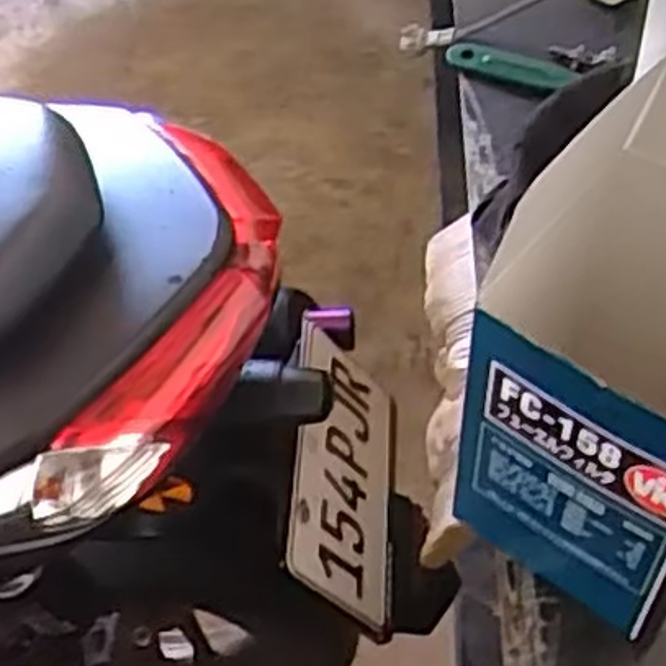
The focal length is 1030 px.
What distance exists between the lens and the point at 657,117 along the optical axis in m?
0.42

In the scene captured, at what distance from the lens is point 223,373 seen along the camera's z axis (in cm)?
66.0

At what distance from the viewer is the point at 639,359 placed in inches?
17.84

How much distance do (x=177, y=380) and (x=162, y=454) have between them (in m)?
0.05

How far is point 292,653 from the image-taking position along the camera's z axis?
44.62 inches

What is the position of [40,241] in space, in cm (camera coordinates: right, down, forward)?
(-18.6, -5.8, 65.4)

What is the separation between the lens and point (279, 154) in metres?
2.48

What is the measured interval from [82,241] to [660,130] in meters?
0.38

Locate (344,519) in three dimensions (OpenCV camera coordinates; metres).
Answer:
(0.010, 0.155, 0.862)

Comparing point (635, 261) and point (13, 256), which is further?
point (13, 256)

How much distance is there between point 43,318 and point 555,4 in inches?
18.32

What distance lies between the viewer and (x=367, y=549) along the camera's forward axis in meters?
0.86

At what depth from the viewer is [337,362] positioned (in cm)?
95.5

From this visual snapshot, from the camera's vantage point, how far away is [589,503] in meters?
0.39

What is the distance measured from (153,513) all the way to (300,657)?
40.7cm

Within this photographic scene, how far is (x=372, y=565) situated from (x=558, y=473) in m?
0.49

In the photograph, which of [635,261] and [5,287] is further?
[5,287]

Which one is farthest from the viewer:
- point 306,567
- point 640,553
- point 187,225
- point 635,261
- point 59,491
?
point 306,567

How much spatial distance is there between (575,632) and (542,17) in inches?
21.21

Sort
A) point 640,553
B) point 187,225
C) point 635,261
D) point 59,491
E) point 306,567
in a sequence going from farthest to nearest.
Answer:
point 306,567
point 187,225
point 59,491
point 635,261
point 640,553

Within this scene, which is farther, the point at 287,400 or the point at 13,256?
the point at 287,400

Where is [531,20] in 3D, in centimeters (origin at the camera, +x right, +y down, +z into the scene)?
(15.7, -24.9, 80.5)

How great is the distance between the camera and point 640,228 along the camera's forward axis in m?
0.42
